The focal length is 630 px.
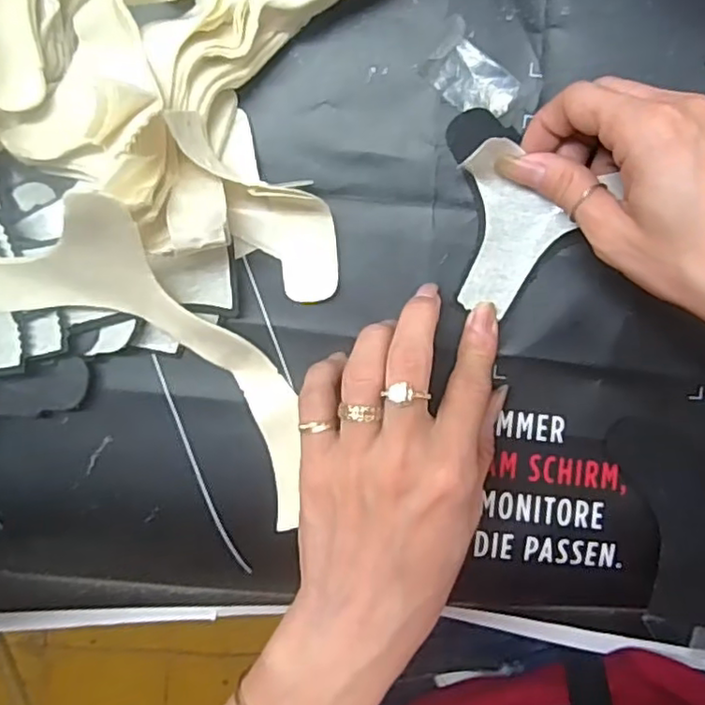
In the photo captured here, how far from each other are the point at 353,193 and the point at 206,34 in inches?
3.51

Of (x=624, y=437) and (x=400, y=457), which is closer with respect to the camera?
(x=400, y=457)

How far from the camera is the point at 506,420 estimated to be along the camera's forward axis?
0.975 feet

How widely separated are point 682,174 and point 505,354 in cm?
11.7

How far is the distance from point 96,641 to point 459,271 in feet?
3.389

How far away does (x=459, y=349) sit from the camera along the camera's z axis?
0.928 feet

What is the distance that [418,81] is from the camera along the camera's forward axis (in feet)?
0.887

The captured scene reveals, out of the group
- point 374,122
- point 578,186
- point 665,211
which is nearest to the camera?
point 665,211

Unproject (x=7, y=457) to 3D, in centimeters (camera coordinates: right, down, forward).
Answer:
(-15.1, 4.3, 31.8)

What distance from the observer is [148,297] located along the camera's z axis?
269mm

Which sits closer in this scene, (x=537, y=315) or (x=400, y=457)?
(x=400, y=457)

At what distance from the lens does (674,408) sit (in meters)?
0.289

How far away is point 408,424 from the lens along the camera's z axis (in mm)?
250

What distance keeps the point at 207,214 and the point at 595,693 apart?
338 millimetres

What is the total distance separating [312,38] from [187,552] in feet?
0.795

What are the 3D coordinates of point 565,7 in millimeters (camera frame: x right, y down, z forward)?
(97, -158, 259)

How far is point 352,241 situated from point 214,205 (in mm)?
65

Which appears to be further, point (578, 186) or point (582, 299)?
point (582, 299)

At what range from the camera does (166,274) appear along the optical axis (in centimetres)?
28.5

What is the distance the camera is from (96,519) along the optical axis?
0.320 meters

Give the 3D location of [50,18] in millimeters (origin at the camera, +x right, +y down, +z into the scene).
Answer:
(-121, -135, 256)

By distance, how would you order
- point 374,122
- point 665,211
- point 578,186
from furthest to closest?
1. point 374,122
2. point 578,186
3. point 665,211

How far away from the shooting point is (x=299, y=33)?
10.66 inches
